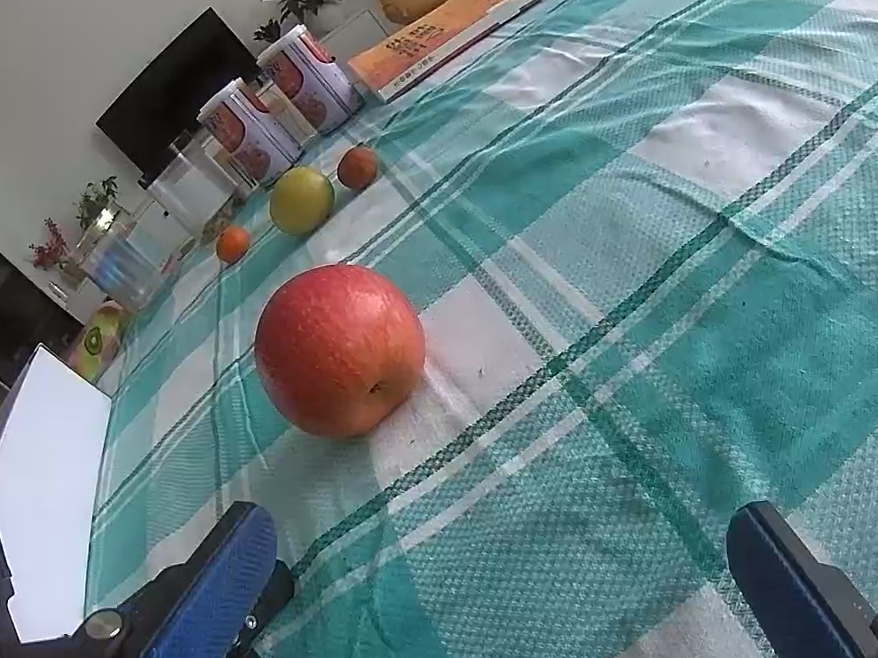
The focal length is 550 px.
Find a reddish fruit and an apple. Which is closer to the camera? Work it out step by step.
Reddish fruit: pixel (357, 166), depth ≈ 37.8 cm
Apple: pixel (340, 361), depth ≈ 18.4 cm
Comparison: 18.4 < 37.8
Closer to the camera: apple
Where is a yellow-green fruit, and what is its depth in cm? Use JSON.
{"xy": [302, 201], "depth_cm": 36.7}
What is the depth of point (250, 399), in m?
0.293
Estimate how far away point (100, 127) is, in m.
2.165
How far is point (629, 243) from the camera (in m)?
0.209
